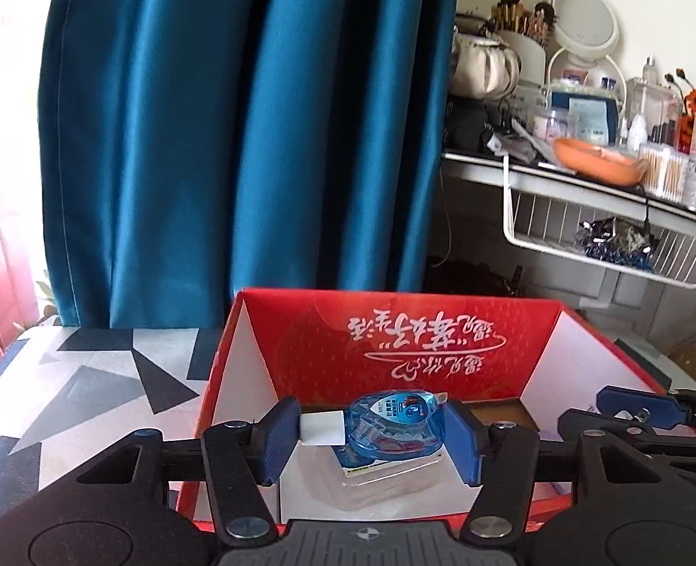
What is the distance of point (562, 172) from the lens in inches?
19.22

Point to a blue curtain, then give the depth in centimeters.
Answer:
[245,118], 40.4 centimeters

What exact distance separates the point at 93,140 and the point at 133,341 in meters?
0.248

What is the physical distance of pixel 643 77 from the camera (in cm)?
73.1

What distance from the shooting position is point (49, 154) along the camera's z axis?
0.338 m

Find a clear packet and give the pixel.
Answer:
[393,479]

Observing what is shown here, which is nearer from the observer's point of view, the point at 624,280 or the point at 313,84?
the point at 313,84

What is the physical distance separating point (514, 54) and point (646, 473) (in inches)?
26.83

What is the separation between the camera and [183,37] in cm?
31.3

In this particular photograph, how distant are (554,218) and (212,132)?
58.2cm

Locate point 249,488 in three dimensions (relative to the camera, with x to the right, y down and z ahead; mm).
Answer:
(-19, 39, 71)

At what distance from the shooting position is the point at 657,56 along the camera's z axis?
71.6cm

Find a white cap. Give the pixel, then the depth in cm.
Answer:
(322, 429), 13.9 cm

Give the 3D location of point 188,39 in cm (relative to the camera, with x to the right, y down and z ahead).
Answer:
(-15.2, -23.0, 31.7)

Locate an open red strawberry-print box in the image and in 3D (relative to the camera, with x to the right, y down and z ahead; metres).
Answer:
(410, 339), at (0.054, 0.048, 0.352)

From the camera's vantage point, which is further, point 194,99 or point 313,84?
point 313,84

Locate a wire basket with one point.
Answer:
(608, 234)

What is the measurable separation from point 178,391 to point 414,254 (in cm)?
33.8

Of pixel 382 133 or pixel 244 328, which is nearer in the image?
pixel 244 328

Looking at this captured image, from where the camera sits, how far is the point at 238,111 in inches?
15.90

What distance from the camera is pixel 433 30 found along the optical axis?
444 millimetres

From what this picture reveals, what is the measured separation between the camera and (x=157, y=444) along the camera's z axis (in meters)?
0.084
